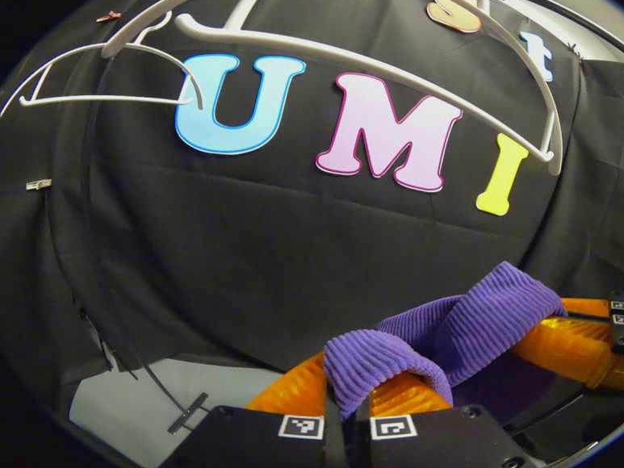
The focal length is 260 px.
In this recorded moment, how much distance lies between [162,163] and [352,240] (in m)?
0.513

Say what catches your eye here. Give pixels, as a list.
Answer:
- purple garment (454, 332)

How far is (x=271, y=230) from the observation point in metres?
0.582

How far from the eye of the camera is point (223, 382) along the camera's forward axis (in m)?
0.712

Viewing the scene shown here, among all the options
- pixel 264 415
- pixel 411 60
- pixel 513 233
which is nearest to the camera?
pixel 264 415

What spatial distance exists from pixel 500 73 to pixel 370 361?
2.936 feet

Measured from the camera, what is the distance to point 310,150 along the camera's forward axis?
0.534 meters

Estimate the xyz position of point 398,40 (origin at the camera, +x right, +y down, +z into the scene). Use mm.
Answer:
(205, -590, 474)

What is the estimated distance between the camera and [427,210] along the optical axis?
21.70 inches

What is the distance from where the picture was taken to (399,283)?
0.612 metres

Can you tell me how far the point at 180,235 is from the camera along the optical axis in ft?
1.959

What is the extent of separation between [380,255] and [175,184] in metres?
0.533

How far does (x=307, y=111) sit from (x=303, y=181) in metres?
0.180

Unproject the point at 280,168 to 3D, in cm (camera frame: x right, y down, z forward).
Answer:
(-7.1, -16.2, 54.4)

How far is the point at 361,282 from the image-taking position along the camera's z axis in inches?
24.14

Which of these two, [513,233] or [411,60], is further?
[513,233]

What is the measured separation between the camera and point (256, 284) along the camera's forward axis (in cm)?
62.9

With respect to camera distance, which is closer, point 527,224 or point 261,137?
point 261,137
